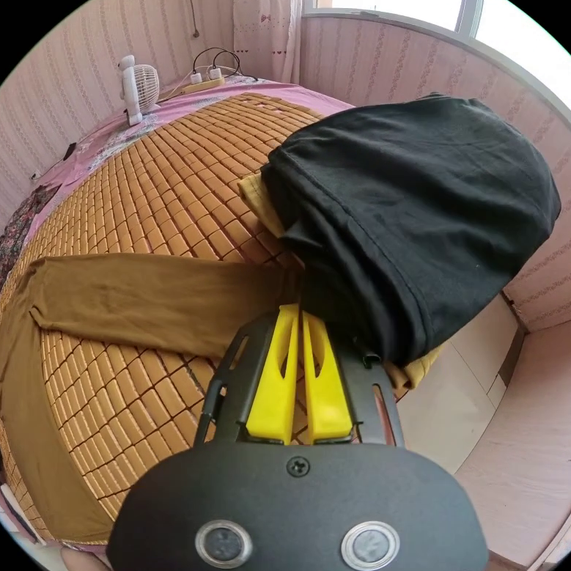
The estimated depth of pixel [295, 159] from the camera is 16.9 cm.
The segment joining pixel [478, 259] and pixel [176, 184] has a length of 44.1 cm.
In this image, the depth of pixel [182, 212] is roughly 28.8 cm.
